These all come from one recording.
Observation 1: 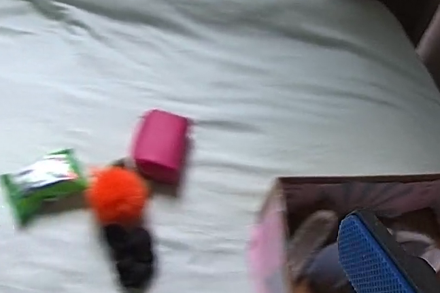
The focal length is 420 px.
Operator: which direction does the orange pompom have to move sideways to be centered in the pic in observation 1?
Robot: right
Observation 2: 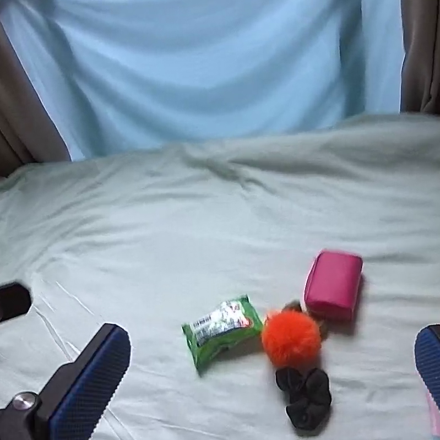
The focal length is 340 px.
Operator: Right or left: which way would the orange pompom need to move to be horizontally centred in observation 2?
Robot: left
